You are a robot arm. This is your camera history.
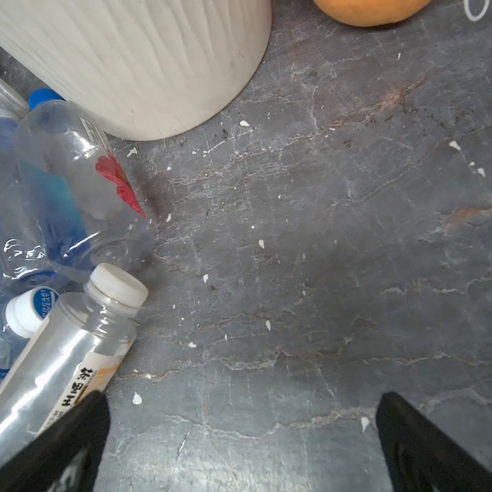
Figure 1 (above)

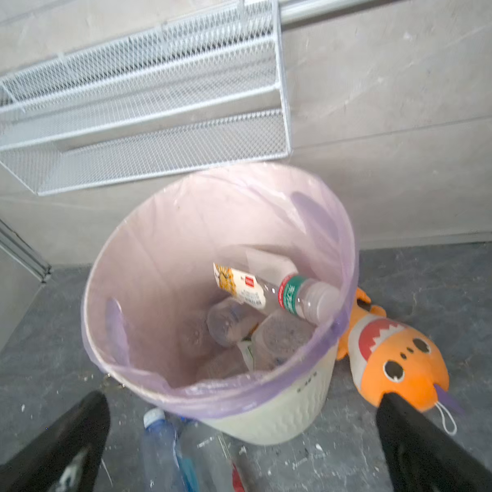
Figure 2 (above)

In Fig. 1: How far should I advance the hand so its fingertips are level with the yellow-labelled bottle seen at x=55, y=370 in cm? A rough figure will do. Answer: 6 cm
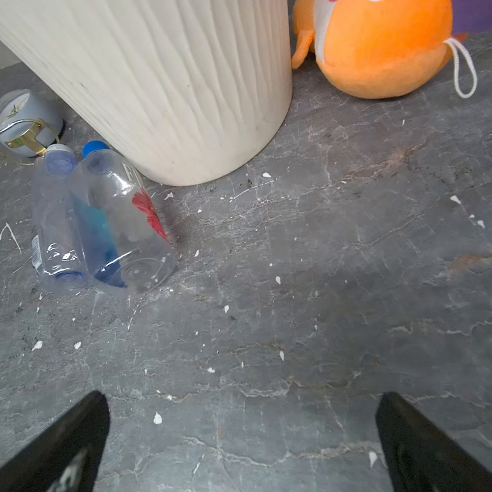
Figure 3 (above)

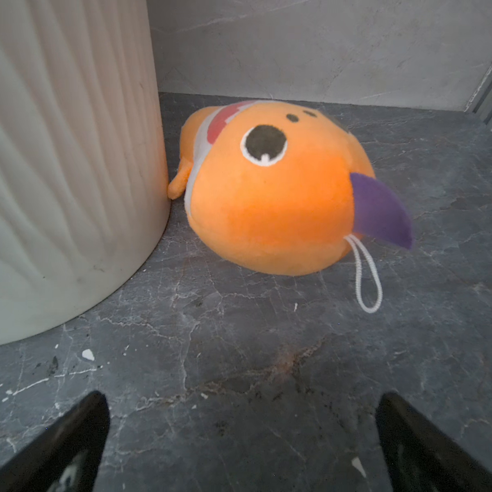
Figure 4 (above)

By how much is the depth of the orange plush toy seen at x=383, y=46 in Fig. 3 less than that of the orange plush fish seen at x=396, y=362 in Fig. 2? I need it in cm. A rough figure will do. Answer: 14 cm
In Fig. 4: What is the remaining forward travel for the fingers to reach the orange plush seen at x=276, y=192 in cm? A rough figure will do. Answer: 7 cm
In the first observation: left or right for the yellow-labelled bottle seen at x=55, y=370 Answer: Left
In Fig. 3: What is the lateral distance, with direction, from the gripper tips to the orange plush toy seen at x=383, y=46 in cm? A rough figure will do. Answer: Right: 11 cm
